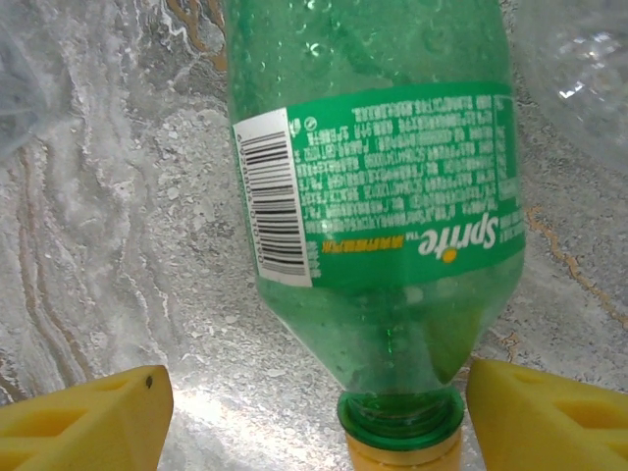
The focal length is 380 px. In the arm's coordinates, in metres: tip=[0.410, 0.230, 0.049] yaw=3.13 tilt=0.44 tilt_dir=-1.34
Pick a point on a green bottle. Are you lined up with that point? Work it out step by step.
Green bottle: at (371, 107)
Where the gripper would land: (329, 344)
Offset right in the picture: about 0.013 m
Offset up in the picture: about 0.056 m
Picture right, in the arm's axes = (cos(yaw), sin(yaw)) = (cos(3.13), sin(3.13)) = (-1.000, 0.012)
Picture up, in the arm's axes = (-sin(yaw), cos(yaw)) = (-0.012, -1.000)
Move = offset right * picture right + offset up * picture up = 0.013 * (-1.000, 0.012) + 0.056 * (-0.012, -1.000) = (-0.014, -0.056) m
Target = tip + move = (0.410, 0.230) + (-0.014, -0.056) = (0.396, 0.174) m
Distance to move = sqrt((-0.014)^2 + (-0.056)^2) = 0.058 m
Lined up (within 0.02 m)? 0.058 >= 0.02, so no
